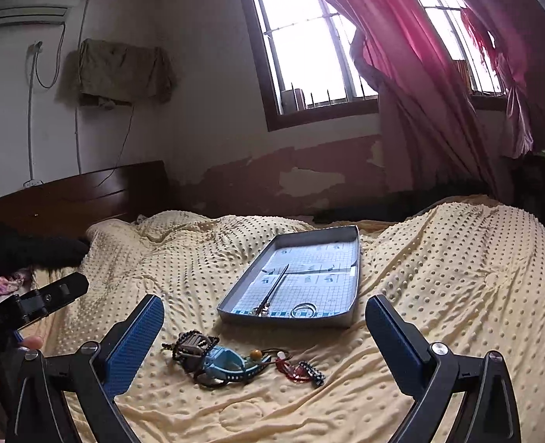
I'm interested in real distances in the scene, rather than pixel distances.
Distance (the point at (249, 145), the point at (235, 135)) - 12.2 centimetres
Distance (the point at (451, 311), the point at (130, 334)) - 39.9 centimetres
Distance (the point at (103, 227), the point at (358, 347)) - 105.7 centimetres
distant one of the point at (249, 145), the point at (95, 380) - the point at (249, 145)
camera range to the point at (103, 227) - 87.2 centimetres
the point at (358, 347) camera depth - 30.0 centimetres
